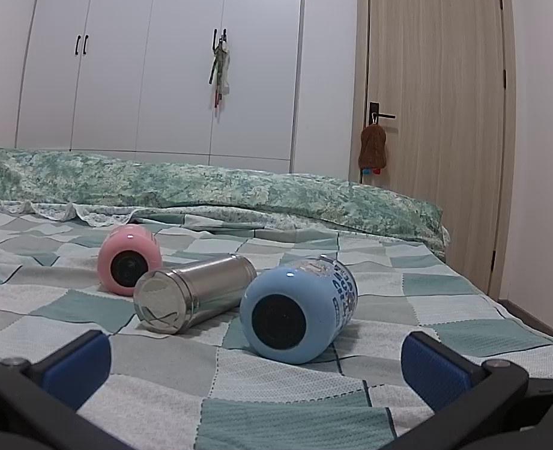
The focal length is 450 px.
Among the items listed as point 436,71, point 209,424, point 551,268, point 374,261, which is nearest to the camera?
point 209,424

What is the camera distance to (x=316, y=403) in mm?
266

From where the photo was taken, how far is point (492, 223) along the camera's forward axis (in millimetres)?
2249

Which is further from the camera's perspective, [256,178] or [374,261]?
[256,178]

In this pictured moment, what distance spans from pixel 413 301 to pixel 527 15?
7.536ft

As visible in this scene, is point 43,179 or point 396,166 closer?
point 43,179

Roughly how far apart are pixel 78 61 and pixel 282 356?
2567mm

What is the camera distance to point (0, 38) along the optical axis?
2120 mm

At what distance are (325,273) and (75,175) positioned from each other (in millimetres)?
1171

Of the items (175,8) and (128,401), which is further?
(175,8)

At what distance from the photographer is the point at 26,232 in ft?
2.84

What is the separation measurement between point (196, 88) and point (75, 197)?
50.67 inches

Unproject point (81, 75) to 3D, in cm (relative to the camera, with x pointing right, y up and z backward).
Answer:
(-114.5, 88.9, -236.1)

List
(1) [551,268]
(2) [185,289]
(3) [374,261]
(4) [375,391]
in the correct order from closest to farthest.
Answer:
1. (4) [375,391]
2. (2) [185,289]
3. (3) [374,261]
4. (1) [551,268]

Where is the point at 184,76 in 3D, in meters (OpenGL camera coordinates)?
(-0.499, 0.814, -2.312)

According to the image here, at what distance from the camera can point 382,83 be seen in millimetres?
2233

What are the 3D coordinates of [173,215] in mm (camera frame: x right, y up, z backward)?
(-257, 23, -1095)

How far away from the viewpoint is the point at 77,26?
92.07 inches

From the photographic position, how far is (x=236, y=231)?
1061mm

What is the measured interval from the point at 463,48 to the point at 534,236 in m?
1.07

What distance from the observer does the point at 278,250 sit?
90.1 cm

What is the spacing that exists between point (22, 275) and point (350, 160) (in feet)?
6.41

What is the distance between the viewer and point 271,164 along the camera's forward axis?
2.32 meters
